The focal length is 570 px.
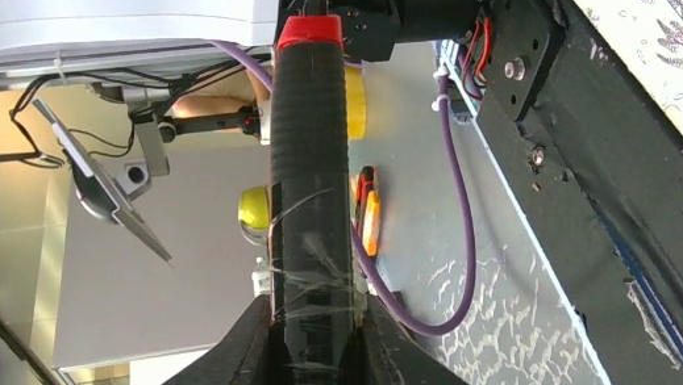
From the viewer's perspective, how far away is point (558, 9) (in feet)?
1.05

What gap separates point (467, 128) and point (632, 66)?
183 mm

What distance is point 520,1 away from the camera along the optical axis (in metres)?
0.34

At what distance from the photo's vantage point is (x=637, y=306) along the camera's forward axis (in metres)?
0.28

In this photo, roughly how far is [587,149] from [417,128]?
26.8 cm

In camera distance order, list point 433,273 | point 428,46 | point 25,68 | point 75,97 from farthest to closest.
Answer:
point 75,97 > point 25,68 > point 433,273 > point 428,46

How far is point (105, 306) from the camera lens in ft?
7.26

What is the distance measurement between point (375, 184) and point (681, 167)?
19.44 inches

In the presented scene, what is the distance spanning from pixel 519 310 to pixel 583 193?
119 millimetres

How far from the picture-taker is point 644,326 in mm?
274

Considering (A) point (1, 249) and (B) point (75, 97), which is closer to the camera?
(B) point (75, 97)

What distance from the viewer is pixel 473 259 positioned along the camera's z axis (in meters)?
0.43

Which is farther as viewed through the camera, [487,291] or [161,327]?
[161,327]

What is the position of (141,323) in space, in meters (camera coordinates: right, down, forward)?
(-0.783, 0.515, 2.164)

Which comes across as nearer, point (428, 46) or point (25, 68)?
point (428, 46)

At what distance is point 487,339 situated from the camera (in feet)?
1.50

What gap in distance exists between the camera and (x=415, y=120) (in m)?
0.57

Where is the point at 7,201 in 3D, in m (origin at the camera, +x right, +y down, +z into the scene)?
(-1.888, 0.053, 3.132)

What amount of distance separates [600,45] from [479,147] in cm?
14.9

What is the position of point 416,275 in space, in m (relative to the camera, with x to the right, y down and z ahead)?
(0.082, 0.092, 0.624)

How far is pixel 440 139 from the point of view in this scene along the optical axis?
1.685ft

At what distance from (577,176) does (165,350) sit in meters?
2.04

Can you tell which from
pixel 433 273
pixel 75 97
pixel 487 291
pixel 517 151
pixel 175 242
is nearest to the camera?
pixel 517 151
